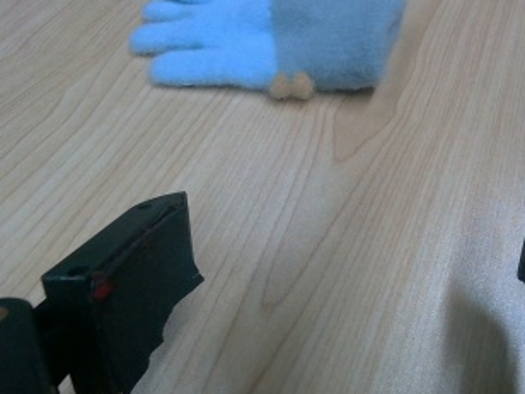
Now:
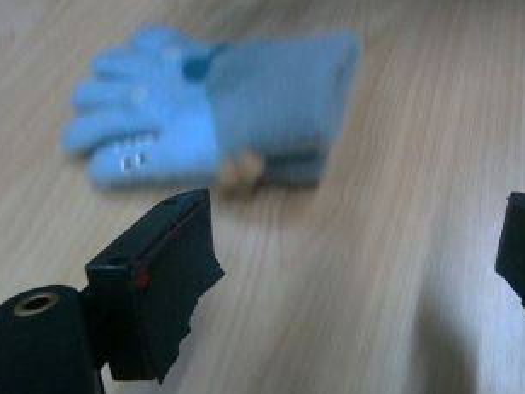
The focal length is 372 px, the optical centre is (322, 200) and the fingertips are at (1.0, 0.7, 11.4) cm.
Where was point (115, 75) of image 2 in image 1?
out of view
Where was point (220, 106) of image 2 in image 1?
[282, 32]
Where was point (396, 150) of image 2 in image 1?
[449, 74]
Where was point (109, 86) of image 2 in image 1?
[175, 5]
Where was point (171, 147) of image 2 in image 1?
[231, 58]
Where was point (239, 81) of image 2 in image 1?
[302, 15]
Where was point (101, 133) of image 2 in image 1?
[163, 44]
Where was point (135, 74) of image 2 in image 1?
out of view
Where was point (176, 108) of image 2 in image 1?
[239, 26]
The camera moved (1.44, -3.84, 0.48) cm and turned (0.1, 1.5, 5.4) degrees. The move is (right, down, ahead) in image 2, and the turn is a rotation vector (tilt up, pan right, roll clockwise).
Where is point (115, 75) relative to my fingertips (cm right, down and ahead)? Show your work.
In image 1: out of view, so can't triangulate
Depth by eye ≈ 18.1 cm
Right of the camera = (x - centre x) * depth / focal length = (115 - 322) * 18.1 / 372 = -10.1 cm
Down from the camera = (y - centre y) * depth / focal length = (75 - 200) * 18.1 / 372 = -6.1 cm
From the fingertips = (right, down, depth) - fingertips = (-10.1, -6.1, 18.1) - (1.0, 0.7, 11.4) = (-11.1, -6.8, 6.7) cm
If I closed now, would that point be between the fingertips? no
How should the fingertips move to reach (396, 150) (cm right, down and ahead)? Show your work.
In image 1: (449, 74)
Lens distortion: small
Without the rotation = (449, 74) rotated by (-0.1, -1.5, -5.4) degrees = (426, 65)
Shift in y = 65 - 150 = -85 px
Pixels from centre = 65 - 200 = -135 px
Depth = (focal length * move down - pixels from centre * move ahead) / shift = (372 * (-3.84) - (-135) * 0.48) / (-85) = (-1428.48 - (-64.8)) / (-85) = -1363.68 / (-85) = 16.0 cm
Right of the camera = (x - centre x) * depth / focal length = (396 - 322) * 16.0 / 372 = 3.2 cm
Down from the camera = (y - centre y) * depth / focal length = (150 - 200) * 16.0 / 372 = -2.2 cm
From the fingertips = (right, down, depth) - fingertips = (3.2, -2.2, 16.0) - (1.0, 0.7, 11.4) = (2.2, -2.9, 4.6) cm
If I closed now, would that point be between the fingertips? no
